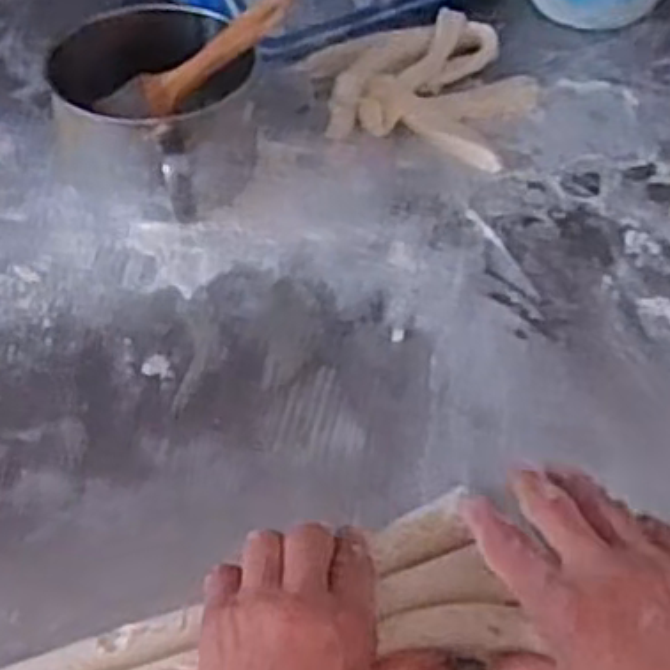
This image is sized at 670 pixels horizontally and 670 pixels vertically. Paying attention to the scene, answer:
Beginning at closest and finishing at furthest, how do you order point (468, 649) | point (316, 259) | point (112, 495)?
point (468, 649) < point (112, 495) < point (316, 259)

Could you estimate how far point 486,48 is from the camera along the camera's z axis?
0.865 meters

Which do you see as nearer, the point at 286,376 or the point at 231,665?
the point at 231,665

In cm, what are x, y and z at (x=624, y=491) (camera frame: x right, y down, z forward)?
(15.5, 8.4, 60.0)

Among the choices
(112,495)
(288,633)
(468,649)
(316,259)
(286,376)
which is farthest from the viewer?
(316,259)

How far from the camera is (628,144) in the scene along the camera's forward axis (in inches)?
31.55

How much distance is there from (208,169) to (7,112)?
0.230m

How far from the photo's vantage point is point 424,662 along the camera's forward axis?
499 mm

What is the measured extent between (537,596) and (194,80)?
1.413 ft

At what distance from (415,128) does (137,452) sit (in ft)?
1.116

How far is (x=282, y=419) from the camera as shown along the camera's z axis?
620 millimetres

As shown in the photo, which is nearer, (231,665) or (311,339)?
(231,665)

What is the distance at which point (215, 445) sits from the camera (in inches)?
23.86

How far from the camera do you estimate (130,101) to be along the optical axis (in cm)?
74.3

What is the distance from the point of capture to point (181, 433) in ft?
2.007

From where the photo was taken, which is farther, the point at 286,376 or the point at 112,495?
the point at 286,376

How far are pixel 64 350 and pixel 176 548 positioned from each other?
0.534 ft

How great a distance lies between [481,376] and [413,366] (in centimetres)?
4.0

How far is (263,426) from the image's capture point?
61.7 centimetres

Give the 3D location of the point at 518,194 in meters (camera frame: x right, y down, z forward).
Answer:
(0.127, -0.098, 0.759)

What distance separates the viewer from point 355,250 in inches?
28.28

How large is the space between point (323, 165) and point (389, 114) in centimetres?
6.7

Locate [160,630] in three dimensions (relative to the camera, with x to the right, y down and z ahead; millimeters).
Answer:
(-82, 138, 505)
